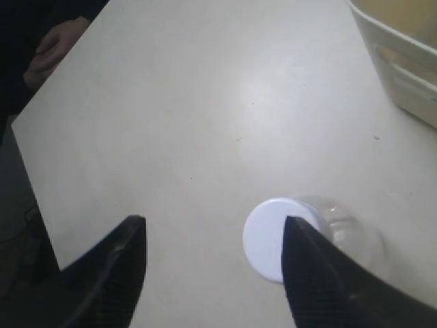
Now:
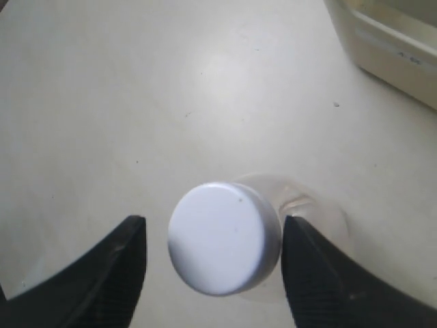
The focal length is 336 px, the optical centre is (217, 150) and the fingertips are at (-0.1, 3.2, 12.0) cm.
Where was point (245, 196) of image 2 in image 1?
[306, 210]
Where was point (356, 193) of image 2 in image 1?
[392, 218]
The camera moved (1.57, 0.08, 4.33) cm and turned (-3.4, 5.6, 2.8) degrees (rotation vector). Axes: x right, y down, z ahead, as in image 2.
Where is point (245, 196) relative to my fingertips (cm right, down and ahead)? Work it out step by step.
In image 1: (306, 210)
Lens distortion: small
Corrected for the turn = (306, 210) rotated by (3.4, -5.6, -2.8) degrees = (273, 185)
Parallax in x = 273 - 245 = 28 px
Pixels from centre = 273 - 217 = 56 px
Depth = (focal length * move right - pixels from centre * move ahead) / parallax = (336 * 1.57 - 56 * 4.33) / 28 = (527.52 - 242.48) / 28 = 285.04 / 28 = 10.2 cm
Right of the camera = (x - centre x) * depth / focal length = (245 - 217) * 10.2 / 336 = 0.8 cm
Down from the camera = (y - centre y) * depth / focal length = (196 - 150) * 10.2 / 336 = 1.4 cm
Offset = (right, down, depth) - fingertips = (0.8, 1.4, 10.2) - (-0.1, 3.2, 12.0) = (0.9, -1.8, -1.8) cm
Would closing now pinch that exact spot? no
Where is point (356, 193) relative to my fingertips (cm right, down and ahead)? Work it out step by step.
In image 1: (392, 218)
Lens distortion: small
Corrected for the turn = (392, 218) rotated by (3.4, -5.6, -2.8) degrees = (353, 188)
Parallax in y = 188 - 193 = -5 px, too small to triangulate
Depth by eye ≈ 24.0 cm
Right of the camera = (x - centre x) * depth / focal length = (356 - 217) * 24.0 / 336 = 9.9 cm
Down from the camera = (y - centre y) * depth / focal length = (193 - 150) * 24.0 / 336 = 3.1 cm
Offset = (right, down, depth) - fingertips = (9.9, 3.1, 24.0) - (-0.1, 3.2, 12.0) = (10.0, -0.1, 12.0) cm
Would closing now pinch that exact spot? no
